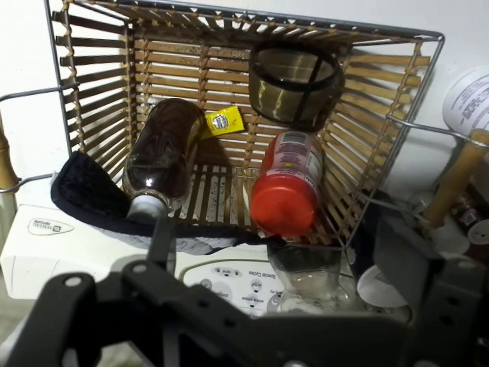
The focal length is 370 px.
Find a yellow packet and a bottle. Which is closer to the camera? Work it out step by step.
Yellow packet: pixel (223, 120), depth ≈ 44.7 cm
Bottle: pixel (162, 152), depth ≈ 34.5 cm
Depths: 34.5 < 44.7
Closer: bottle
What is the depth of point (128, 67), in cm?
40.9
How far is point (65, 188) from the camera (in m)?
0.260
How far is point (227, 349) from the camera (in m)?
0.077
